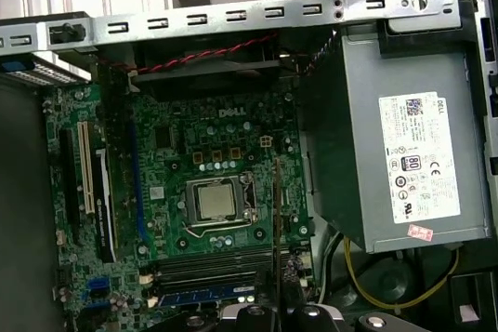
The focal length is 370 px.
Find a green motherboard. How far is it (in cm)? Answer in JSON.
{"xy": [160, 180], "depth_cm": 35.8}
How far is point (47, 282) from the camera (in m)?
0.33
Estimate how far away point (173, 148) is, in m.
0.36
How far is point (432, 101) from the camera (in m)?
0.23
